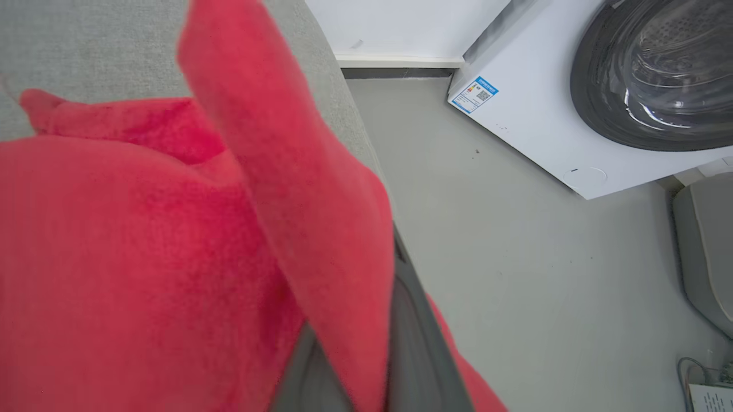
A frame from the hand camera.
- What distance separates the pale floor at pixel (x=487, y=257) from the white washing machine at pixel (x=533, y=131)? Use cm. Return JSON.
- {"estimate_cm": 36.1}
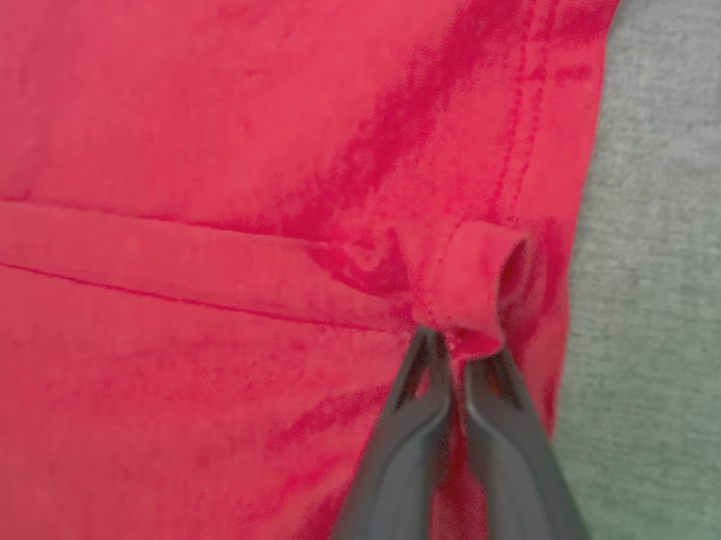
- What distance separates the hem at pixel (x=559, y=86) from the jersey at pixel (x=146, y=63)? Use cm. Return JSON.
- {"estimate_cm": 10.3}
